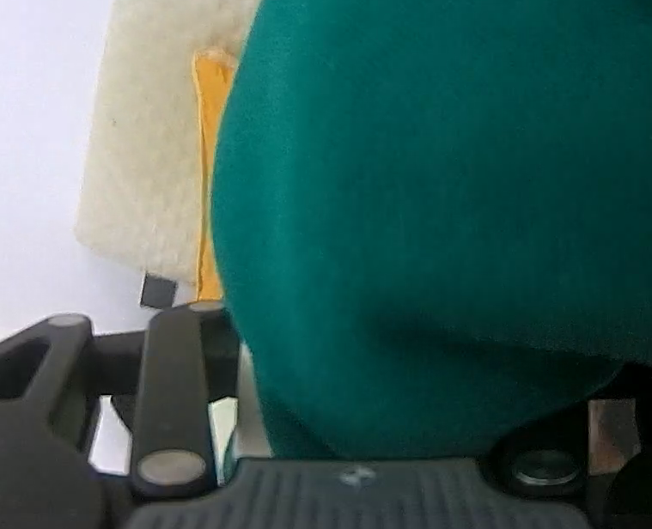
How far does the camera sit from pixel (x=84, y=86)? Spell it out. one hundred thirty-five centimetres
Less than 9 centimetres between the lens and pixel (x=488, y=490)? yes
What's the range from the camera to pixel (x=189, y=94)? Spell it out. one hundred thirty-one centimetres
how far between pixel (x=29, y=51) and pixel (x=84, y=86)
Spell it out. sixteen centimetres
